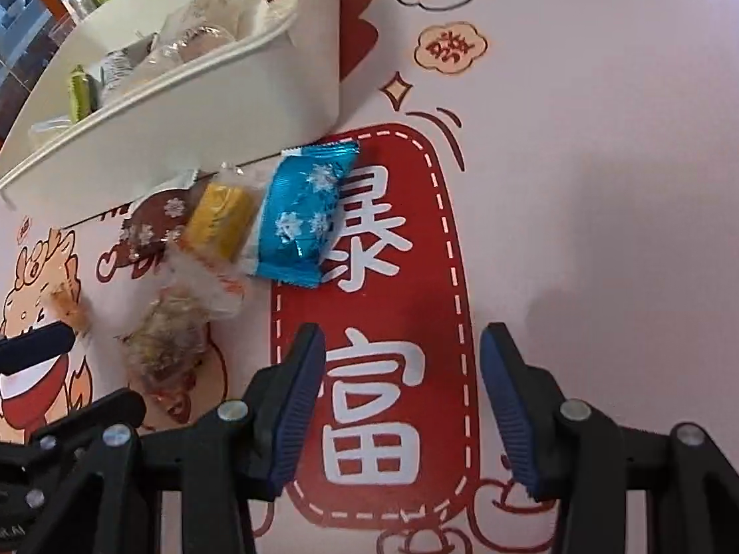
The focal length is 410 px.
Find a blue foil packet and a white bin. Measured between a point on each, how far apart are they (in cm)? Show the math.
Blue foil packet: at (298, 208), depth ≈ 19.3 cm
White bin: at (265, 94), depth ≈ 19.2 cm
Gap across the image ≈ 6.2 cm
Depth gap = 19.3 - 19.2 = 0.1 cm
Total distance = sqrt(gap across the image^2 + depth gap^2) = sqrt(6.2^2 + 0.1^2) = 6.2 cm
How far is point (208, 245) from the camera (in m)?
0.200
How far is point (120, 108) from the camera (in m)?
0.172
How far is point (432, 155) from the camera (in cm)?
21.7
